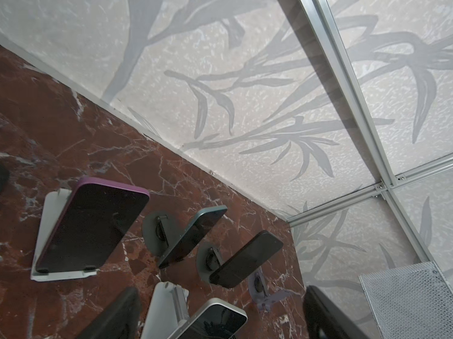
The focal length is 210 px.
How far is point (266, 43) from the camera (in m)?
0.380
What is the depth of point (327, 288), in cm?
74.5
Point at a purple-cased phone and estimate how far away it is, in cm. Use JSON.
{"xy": [104, 207], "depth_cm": 20.9}
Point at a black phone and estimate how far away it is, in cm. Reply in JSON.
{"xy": [264, 245], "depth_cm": 37.7}
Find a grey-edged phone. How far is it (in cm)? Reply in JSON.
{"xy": [197, 338], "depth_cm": 25.8}
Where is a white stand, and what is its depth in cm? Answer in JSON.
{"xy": [55, 200], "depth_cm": 28.2}
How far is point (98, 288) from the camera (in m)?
0.286
